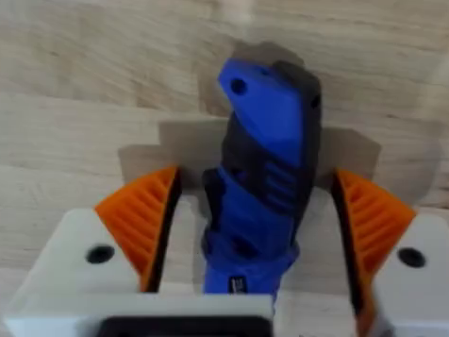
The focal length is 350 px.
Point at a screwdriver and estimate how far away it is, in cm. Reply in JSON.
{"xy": [261, 159], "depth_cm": 15.2}
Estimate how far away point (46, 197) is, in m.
0.21
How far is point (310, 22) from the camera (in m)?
0.16
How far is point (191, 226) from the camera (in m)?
0.22
